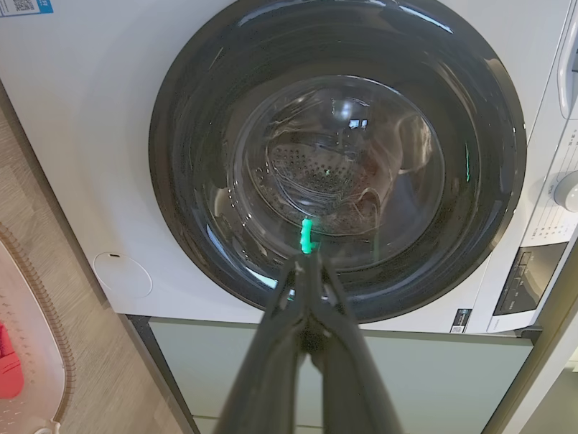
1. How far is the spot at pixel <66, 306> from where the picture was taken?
roughly 65.2 centimeters
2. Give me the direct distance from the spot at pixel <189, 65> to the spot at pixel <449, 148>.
roughly 31.8 centimeters
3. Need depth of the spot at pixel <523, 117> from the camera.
roughly 36.3 centimeters
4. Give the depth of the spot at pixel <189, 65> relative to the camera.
roughly 40.0 centimeters
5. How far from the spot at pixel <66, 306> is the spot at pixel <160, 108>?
roughly 43.8 centimeters
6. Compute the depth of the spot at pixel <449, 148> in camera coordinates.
roughly 41.9 centimeters
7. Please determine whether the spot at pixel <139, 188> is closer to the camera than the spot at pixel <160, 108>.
nope
